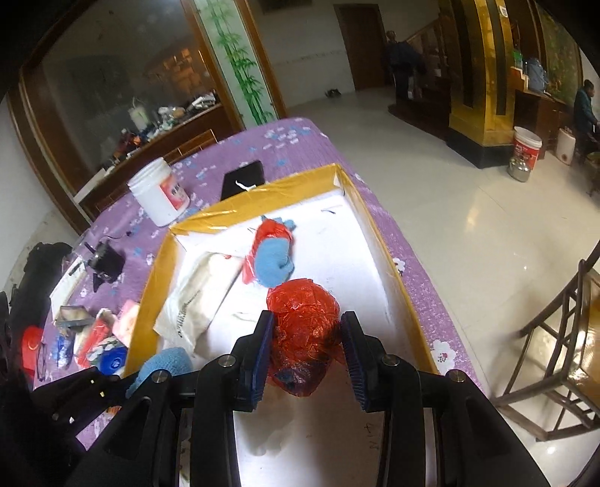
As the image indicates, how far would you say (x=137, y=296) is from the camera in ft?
0.859

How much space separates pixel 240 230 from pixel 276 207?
2.11 inches

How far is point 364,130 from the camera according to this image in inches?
86.62

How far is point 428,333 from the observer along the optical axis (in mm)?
145

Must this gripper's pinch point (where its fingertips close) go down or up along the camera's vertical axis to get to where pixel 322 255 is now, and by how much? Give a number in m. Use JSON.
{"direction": "up", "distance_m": 0.039}

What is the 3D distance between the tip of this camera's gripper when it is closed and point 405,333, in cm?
6.2

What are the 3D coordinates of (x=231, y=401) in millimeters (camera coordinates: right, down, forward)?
(-25, 48, 64)

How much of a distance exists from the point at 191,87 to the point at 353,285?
4.488 feet

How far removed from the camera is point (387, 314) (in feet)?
0.515

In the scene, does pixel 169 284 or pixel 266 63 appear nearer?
pixel 169 284

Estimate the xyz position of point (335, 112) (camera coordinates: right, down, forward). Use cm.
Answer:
(42.8, -210.3, 285.6)

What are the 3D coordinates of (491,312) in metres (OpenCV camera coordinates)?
(0.843, 0.250, 0.775)

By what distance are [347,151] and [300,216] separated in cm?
198.8

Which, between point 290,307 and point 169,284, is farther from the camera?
point 169,284

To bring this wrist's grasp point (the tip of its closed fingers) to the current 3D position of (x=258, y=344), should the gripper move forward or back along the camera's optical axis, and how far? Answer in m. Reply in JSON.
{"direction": "back", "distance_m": 0.038}

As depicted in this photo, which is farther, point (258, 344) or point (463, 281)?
point (463, 281)

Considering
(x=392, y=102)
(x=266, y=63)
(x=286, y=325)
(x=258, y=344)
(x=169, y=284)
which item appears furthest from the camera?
(x=392, y=102)

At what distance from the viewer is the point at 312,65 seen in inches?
122.10

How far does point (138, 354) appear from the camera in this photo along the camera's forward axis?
6.43 inches

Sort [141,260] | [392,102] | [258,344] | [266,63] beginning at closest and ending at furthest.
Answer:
[258,344]
[141,260]
[266,63]
[392,102]

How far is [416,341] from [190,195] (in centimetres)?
45.9

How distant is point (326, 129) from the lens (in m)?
2.462

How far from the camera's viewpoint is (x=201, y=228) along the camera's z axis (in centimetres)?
27.3

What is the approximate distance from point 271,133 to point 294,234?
0.424 metres

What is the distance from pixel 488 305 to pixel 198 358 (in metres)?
1.132

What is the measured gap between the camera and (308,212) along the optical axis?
25.7 cm

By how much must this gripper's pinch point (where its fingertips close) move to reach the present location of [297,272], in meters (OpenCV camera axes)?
(-0.008, -0.023, 0.079)
